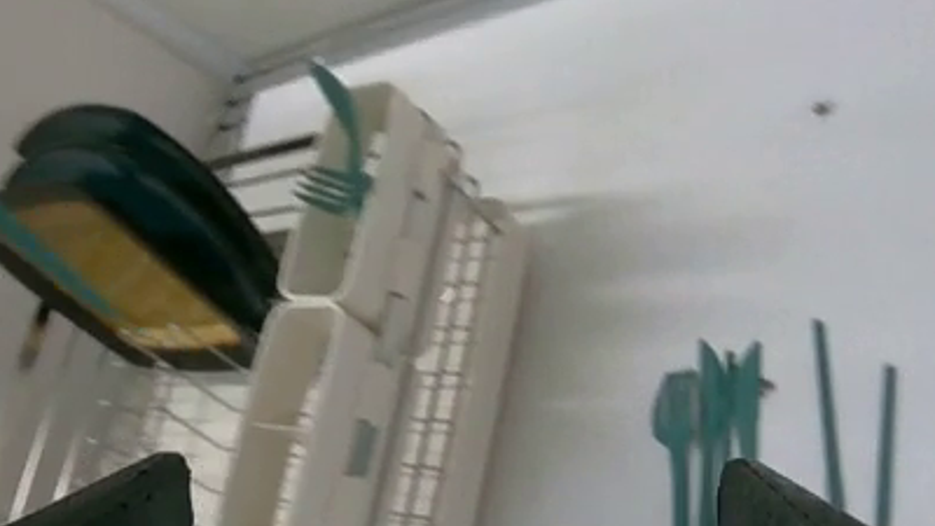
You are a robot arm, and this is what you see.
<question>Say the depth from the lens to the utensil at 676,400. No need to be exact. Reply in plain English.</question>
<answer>The utensil at 676,400 lies at roughly 518 mm from the camera.</answer>
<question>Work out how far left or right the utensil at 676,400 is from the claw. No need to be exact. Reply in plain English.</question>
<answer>The sideways correction needed to align the end effector with the utensil at 676,400 is 112 mm to the right.</answer>
